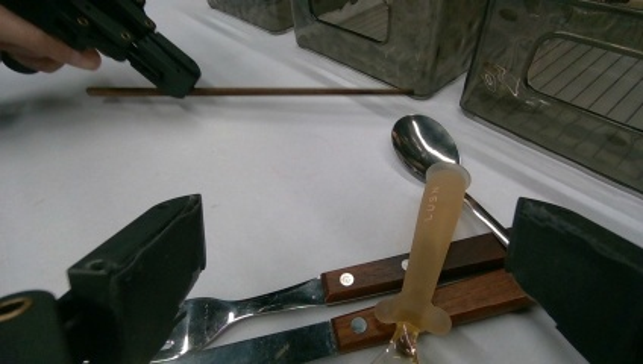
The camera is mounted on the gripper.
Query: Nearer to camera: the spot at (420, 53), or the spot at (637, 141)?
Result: spot at (637, 141)
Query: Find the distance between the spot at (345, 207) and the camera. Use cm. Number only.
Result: 17.0
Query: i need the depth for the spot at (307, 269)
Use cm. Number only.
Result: 14.8
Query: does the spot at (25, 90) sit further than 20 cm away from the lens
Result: Yes.
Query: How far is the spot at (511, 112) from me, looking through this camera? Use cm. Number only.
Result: 18.6
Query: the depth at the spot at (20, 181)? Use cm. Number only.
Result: 21.3
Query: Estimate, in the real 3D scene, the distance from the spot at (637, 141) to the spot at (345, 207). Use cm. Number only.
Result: 13.7
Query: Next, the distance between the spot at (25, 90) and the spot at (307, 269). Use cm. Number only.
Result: 33.2
